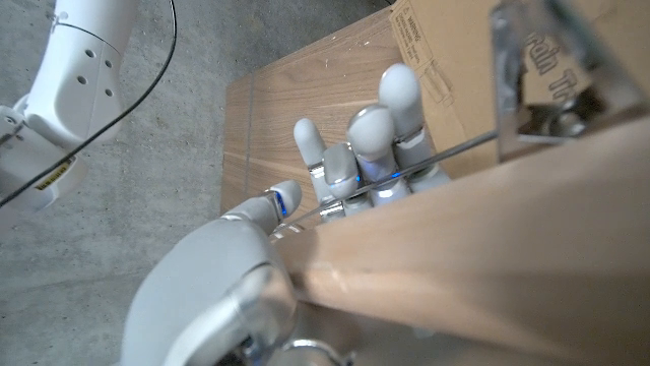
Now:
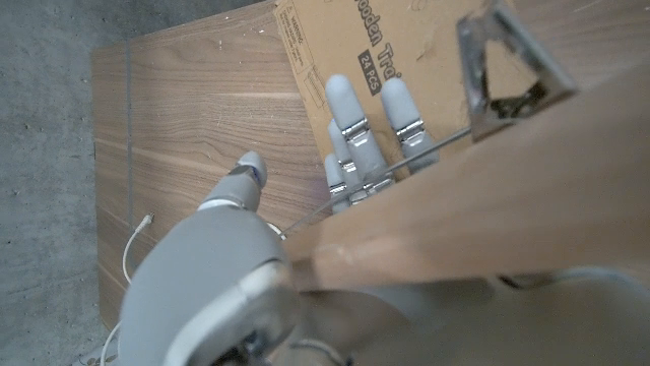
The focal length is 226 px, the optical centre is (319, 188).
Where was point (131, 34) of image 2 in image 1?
[253, 68]
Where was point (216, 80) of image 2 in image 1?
[321, 95]
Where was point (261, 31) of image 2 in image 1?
[366, 42]
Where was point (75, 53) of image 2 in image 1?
[218, 88]
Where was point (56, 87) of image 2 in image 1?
[205, 114]
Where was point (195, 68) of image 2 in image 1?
[303, 87]
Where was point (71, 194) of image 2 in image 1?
[207, 194]
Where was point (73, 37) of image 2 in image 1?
[217, 76]
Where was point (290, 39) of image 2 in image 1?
[406, 39]
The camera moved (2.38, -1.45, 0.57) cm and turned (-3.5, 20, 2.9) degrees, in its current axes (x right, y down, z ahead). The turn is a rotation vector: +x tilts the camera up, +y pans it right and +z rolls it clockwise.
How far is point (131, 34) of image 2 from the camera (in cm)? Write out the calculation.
Same point in image 1: (253, 68)
Lens distortion: small, but non-square pixels can throw off triangulation
Estimated depth ≈ 67.2 cm
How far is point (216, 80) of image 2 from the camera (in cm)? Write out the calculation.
Same point in image 1: (321, 95)
Lens distortion: small, but non-square pixels can throw off triangulation
Estimated depth ≈ 35.3 cm
